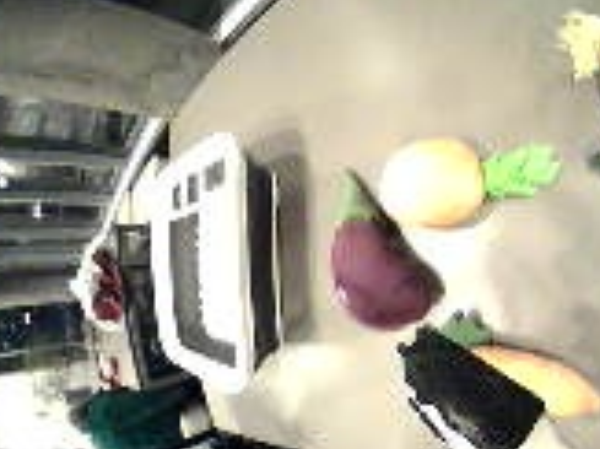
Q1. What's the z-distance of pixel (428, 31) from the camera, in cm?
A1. approx. 32.0 cm

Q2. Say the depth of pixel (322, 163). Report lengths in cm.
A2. approx. 42.4 cm

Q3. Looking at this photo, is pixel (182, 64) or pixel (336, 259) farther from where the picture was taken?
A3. pixel (182, 64)

